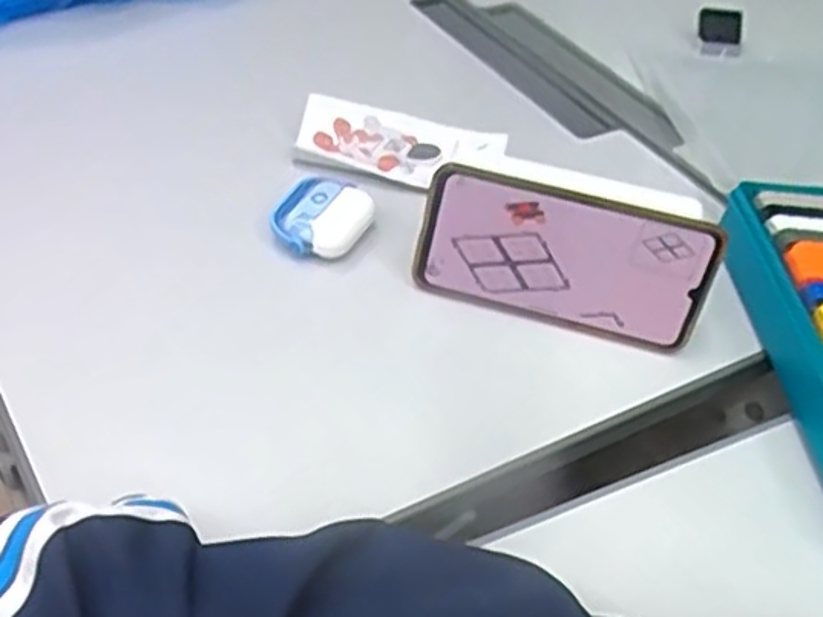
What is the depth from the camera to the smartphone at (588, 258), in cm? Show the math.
Edges: (422, 223), (710, 290)
Real span across the view ≈ 16.9 cm
Apparent span = sqrt((710 - 422)^2 + (290 - 223)^2) = 296 px
Focal length ≈ 870 px
Distance = focal length * real span / apparent span = 870 * 16.9 / 296 = 49.7 cm
